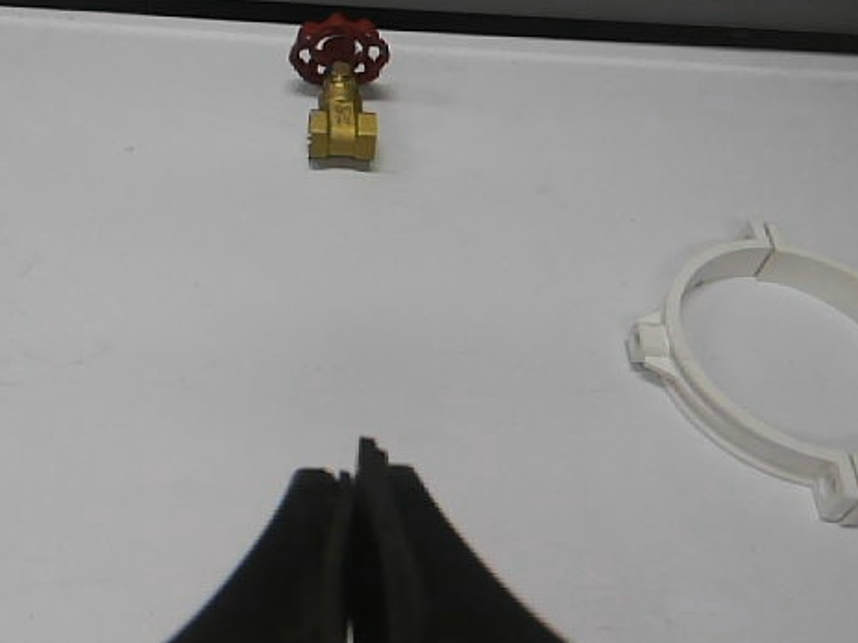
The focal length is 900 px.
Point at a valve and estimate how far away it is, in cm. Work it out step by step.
Position in the image: (339, 54)
Endpoints: (335, 155), (341, 13)
Apparent size = sqrt((341 - 335)**2 + (155 - 13)**2) = 142 px
True size ~ 7.5 cm
Depth = focal length * true size / apparent size = 900 * 7.5 / 142 = 47.5 cm
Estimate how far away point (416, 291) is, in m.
0.419
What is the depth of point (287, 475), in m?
0.352
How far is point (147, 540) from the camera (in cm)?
33.1
